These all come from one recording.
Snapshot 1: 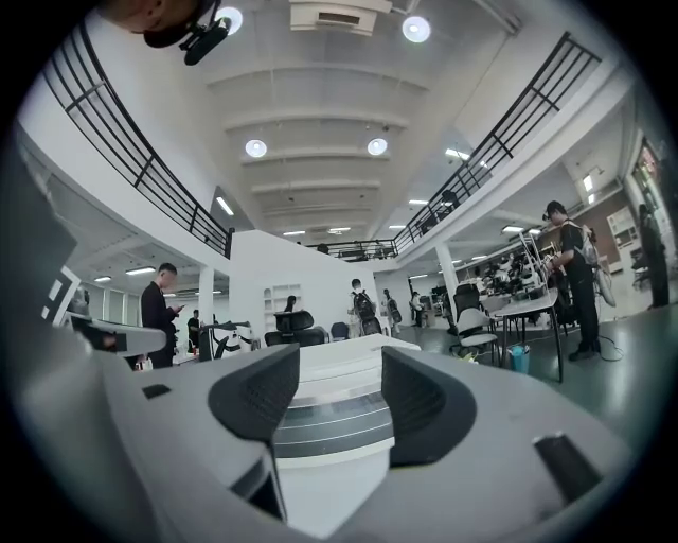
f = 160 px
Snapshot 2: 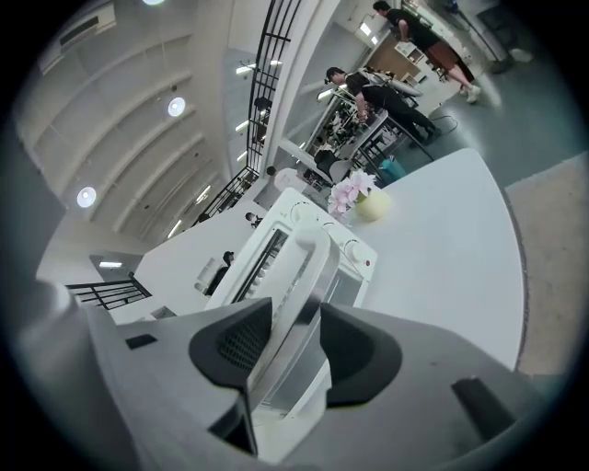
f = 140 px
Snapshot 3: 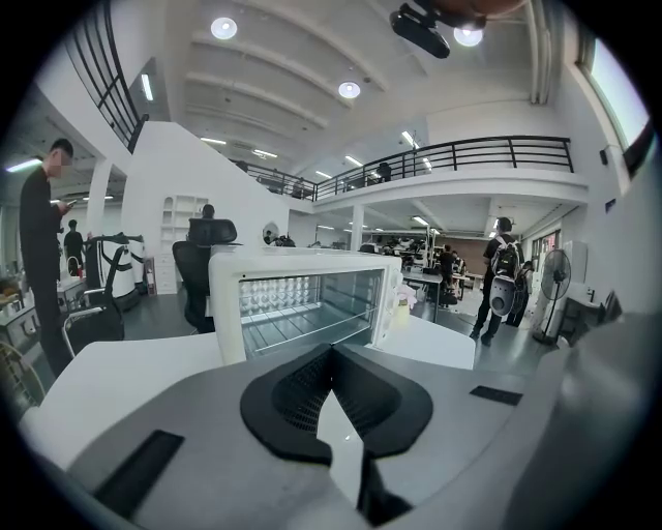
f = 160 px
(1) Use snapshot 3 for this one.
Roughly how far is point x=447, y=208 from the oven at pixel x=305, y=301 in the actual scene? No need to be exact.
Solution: It's about 17 ft.
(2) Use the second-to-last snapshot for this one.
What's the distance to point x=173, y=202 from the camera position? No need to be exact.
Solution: Close to 19 ft.
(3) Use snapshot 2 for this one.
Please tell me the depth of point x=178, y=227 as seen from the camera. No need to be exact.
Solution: 23 ft.
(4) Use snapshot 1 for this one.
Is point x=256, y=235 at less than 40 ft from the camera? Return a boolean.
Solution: true
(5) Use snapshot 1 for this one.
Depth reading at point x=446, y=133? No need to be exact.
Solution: About 10 ft.
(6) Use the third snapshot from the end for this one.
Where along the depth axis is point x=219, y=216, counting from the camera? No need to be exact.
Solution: The camera is 20 ft from point x=219, y=216.
